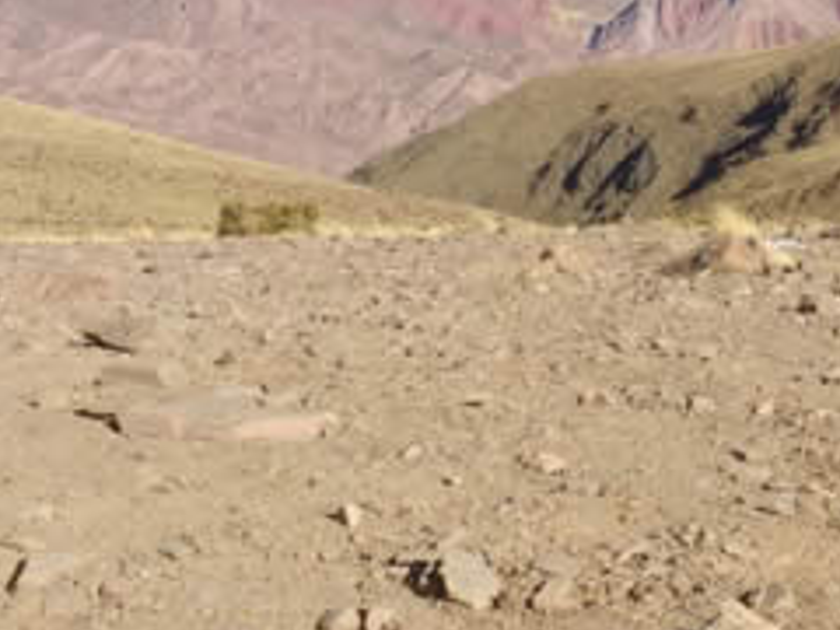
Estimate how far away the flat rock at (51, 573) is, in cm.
596.5
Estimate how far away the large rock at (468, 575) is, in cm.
563.1
